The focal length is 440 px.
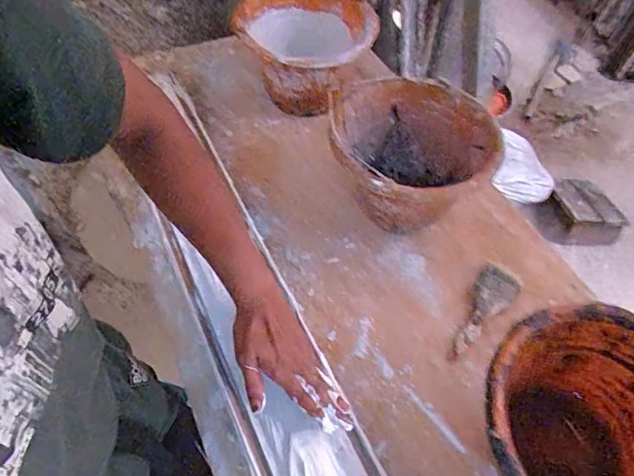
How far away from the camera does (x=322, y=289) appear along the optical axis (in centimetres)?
68.1

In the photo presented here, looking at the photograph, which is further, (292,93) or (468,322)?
(292,93)

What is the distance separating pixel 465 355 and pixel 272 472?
0.982ft

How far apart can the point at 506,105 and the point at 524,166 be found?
291 millimetres

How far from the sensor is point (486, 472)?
20.28 inches

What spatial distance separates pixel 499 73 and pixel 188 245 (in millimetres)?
1470

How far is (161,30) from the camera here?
1.192m

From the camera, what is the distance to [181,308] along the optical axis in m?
0.682

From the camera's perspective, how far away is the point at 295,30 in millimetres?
853

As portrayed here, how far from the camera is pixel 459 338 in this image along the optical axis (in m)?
0.621

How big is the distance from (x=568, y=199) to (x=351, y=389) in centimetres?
132.3

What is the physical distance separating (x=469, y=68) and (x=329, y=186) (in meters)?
0.913

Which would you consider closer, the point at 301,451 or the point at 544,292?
the point at 301,451

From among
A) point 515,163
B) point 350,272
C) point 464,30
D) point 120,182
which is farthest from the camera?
point 515,163

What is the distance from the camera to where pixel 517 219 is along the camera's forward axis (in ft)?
2.430

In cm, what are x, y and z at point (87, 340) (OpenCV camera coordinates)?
(-19.8, 8.9, 39.4)

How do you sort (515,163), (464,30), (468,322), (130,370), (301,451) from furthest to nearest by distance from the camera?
(515,163) → (464,30) → (468,322) → (130,370) → (301,451)

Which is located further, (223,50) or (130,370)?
(223,50)

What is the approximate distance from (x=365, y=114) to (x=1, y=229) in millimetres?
594

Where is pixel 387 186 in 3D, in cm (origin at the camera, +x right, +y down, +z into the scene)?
(9.4, -6.8, 58.7)

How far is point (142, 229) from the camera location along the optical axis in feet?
2.497

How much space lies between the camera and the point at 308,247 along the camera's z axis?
2.384ft

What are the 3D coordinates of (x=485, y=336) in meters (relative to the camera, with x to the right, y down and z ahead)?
(0.239, 0.140, 0.616)
